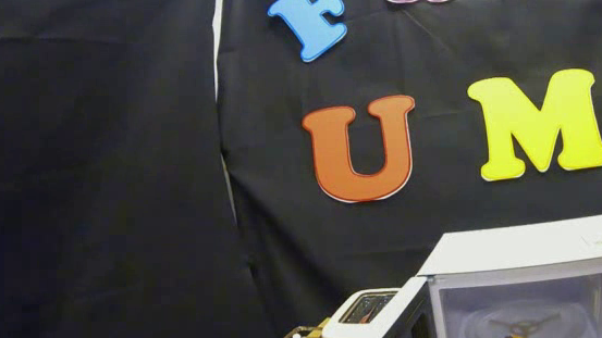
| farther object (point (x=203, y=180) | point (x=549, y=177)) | point (x=203, y=180) |
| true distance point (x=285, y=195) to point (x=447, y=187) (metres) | 0.455 |
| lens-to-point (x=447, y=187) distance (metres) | 0.829 |
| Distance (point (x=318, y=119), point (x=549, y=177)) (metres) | 0.660 |
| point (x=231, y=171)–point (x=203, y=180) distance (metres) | 0.097 |
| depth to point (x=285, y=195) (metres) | 1.004 |
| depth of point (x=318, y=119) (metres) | 0.992 |
